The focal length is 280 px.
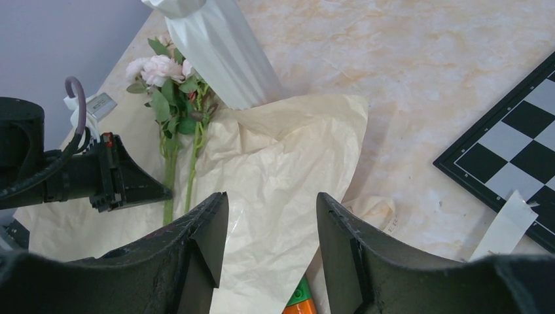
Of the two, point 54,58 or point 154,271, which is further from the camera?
point 54,58

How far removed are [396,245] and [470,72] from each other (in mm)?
389

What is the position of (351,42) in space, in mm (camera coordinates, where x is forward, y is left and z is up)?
(457, -120, 188)

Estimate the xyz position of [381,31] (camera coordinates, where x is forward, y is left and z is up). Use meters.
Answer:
(0.445, -0.165, 0.202)

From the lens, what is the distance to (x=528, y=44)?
0.36m

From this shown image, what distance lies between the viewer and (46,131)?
0.64m

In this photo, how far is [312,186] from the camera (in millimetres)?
340

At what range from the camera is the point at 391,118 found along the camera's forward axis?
1.253ft

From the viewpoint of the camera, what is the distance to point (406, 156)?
1.165 ft

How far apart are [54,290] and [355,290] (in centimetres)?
6.7

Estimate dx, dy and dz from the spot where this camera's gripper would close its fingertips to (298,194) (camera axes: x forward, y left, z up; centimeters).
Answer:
(19.6, -2.9, -2.3)

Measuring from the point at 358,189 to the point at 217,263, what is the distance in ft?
0.89

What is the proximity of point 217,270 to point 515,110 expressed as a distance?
0.36 metres

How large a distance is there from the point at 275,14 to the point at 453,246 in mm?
490

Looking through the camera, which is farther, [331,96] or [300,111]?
[300,111]

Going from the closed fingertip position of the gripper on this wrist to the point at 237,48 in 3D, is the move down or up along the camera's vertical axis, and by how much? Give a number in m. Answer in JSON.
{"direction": "up", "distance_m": 0.138}

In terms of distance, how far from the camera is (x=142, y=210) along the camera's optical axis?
1.512 ft

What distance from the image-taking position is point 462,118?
1.145ft

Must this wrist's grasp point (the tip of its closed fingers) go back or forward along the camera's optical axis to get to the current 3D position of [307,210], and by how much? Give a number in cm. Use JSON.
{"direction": "forward", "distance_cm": 18.2}

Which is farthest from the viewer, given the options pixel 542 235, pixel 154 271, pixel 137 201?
pixel 137 201

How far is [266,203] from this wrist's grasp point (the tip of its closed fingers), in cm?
21.4

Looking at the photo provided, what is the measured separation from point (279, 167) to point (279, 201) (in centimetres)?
4.7

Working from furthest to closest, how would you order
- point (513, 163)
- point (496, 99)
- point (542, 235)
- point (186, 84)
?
point (186, 84) > point (496, 99) > point (513, 163) > point (542, 235)

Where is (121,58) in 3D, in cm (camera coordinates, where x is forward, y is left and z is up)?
(67.8, 37.8, 24.3)

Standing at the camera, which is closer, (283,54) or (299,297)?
(299,297)

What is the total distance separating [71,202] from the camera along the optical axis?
52.5cm

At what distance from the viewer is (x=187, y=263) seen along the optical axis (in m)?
0.08
